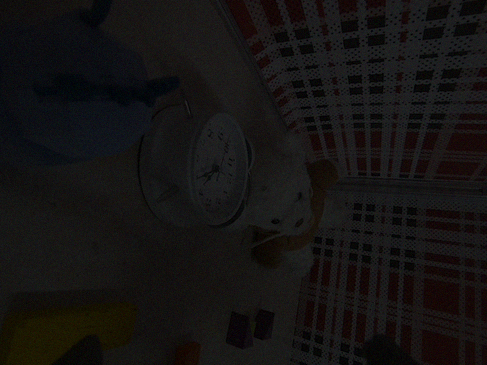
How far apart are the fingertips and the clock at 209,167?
18.2 cm.
